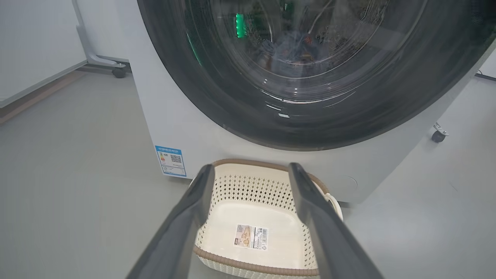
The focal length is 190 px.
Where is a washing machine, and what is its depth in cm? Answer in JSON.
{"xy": [303, 88], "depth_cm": 33.4}
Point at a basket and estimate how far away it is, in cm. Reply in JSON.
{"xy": [252, 211], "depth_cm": 47.3}
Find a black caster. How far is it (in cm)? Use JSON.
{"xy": [117, 72], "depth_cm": 94.5}
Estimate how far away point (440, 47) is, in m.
0.227
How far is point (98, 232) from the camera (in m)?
0.406
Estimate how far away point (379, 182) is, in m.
0.440
